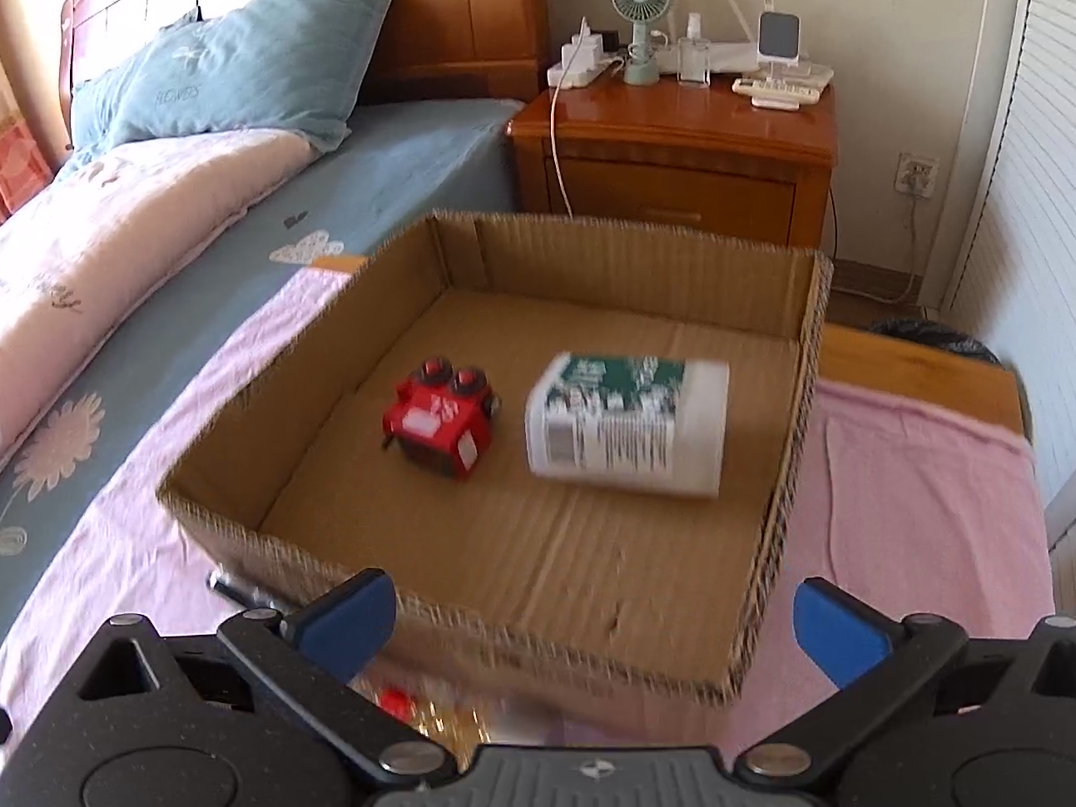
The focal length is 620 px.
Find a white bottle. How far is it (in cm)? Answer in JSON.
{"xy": [631, 427], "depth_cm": 24.9}
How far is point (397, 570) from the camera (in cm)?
26.8
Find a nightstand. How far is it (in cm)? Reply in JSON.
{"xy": [685, 131], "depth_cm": 77.1}
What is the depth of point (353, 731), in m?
0.060
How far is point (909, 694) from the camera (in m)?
0.067
